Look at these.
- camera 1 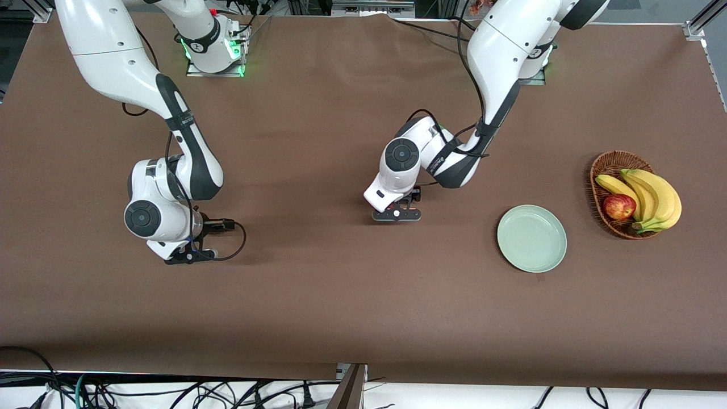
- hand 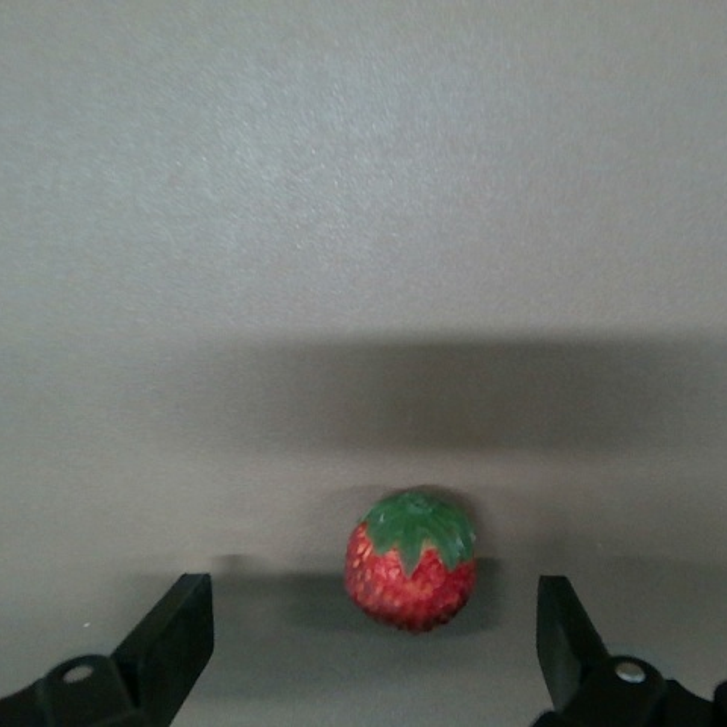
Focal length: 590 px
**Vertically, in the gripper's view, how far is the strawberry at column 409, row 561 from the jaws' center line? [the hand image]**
The strawberry at column 409, row 561 is 0.019 metres up.

